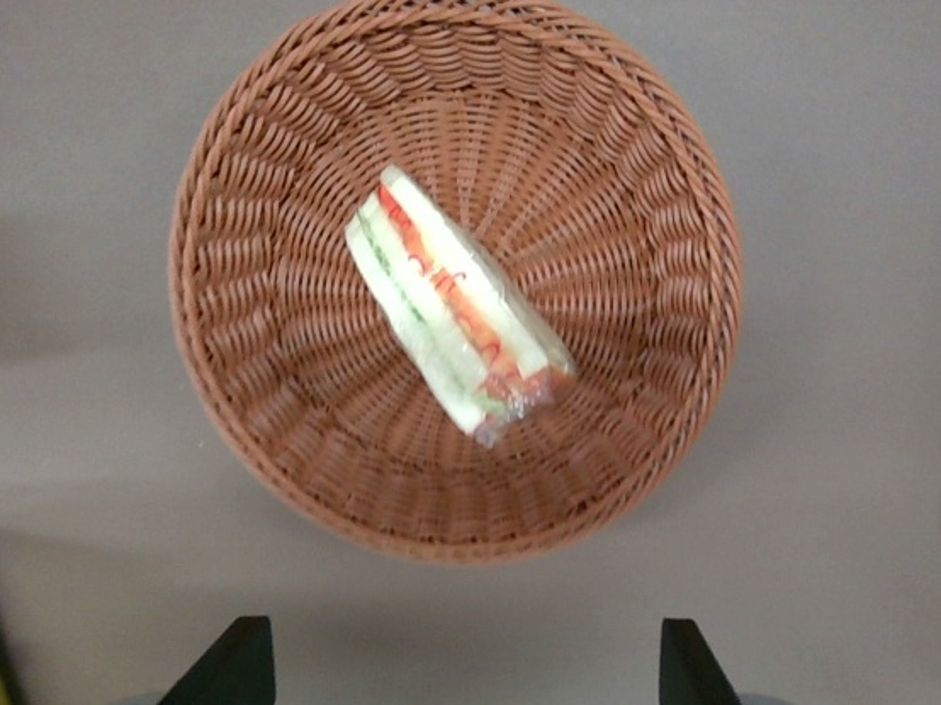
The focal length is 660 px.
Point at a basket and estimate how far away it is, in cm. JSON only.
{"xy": [281, 442], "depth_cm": 37.5}
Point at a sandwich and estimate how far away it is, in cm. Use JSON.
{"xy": [452, 304], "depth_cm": 29.0}
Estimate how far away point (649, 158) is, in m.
0.328
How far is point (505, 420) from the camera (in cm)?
27.6
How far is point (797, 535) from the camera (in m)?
0.433
